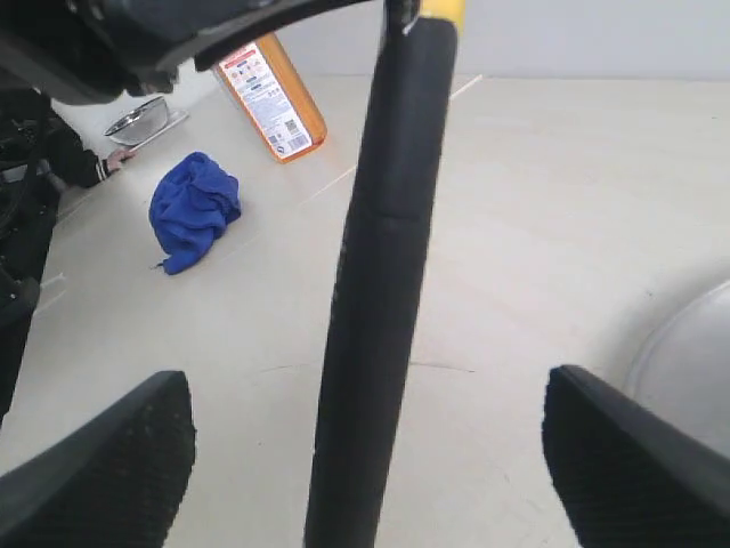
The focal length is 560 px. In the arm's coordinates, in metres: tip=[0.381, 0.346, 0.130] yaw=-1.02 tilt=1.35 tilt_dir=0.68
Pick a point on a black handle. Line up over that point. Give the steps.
Black handle: at (376, 297)
Spot straight below the gripper: (370, 410)
Gap right in the picture ≈ 0.012 m
Gap up in the picture ≈ 0.009 m
Picture right, in the arm's axes = (cos(yaw), sin(yaw)) = (cos(-1.02), sin(-1.02)) = (0.523, -0.852)
Picture up, in the arm's axes = (-sin(yaw), cos(yaw)) = (0.852, 0.523)
Move = gap right * picture right + gap up * picture up = 0.012 * (0.523, -0.852) + 0.009 * (0.852, 0.523) = (0.014, -0.006) m
Target = tip + move = (0.381, 0.346) + (0.014, -0.006) = (0.395, 0.340) m
Length of the move = sqrt(0.014^2 + (-0.006)^2) = 0.015 m
Already lined up (within 0.02 m)? 0.015 < 0.02, so yes
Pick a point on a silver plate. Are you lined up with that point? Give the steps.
Silver plate: at (690, 365)
Spot straight below the gripper: (370, 410)
Gap right in the picture ≈ 0.090 m
Gap up in the picture ≈ 0.114 m
Picture right, in the arm's axes = (cos(yaw), sin(yaw)) = (cos(-1.02), sin(-1.02)) = (0.523, -0.852)
Picture up, in the arm's axes = (-sin(yaw), cos(yaw)) = (0.852, 0.523)
Move = gap right * picture right + gap up * picture up = 0.090 * (0.523, -0.852) + 0.114 * (0.852, 0.523) = (0.144, -0.017) m
Target = tip + move = (0.381, 0.346) + (0.144, -0.017) = (0.525, 0.329) m
Length of the move = sqrt(0.144^2 + (-0.017)^2) = 0.145 m
Lined up (within 0.02 m)? 0.145 >= 0.02, so no
